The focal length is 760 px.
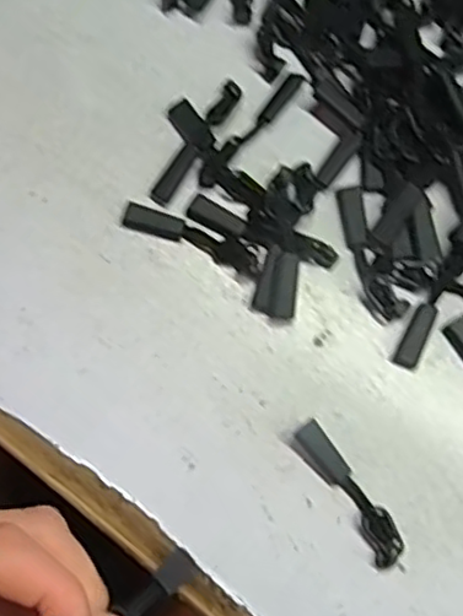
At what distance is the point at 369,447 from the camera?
0.267 m

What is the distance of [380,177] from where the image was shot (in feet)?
0.955

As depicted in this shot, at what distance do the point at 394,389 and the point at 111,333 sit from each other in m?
0.105

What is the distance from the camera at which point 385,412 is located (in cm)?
27.1

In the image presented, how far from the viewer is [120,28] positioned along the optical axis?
12.23 inches

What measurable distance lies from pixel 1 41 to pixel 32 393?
14.5 cm

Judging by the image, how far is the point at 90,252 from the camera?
284 mm

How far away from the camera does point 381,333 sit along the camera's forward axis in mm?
278

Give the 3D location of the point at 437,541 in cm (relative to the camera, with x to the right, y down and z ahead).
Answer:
(7.1, 8.1, 25.9)

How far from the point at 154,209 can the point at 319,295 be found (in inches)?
2.77

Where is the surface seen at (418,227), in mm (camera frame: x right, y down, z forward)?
(68, -29, 280)

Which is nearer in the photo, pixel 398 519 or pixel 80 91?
pixel 398 519

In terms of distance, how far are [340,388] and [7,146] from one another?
0.157m

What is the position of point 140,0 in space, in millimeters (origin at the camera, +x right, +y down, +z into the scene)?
(-38, -126, 315)

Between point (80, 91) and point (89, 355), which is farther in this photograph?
point (80, 91)

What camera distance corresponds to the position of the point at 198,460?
266 mm

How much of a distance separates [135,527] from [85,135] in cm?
15.0

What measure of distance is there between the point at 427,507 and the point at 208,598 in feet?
0.269

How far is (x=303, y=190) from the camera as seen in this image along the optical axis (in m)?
0.288

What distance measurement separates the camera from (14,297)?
0.278 m
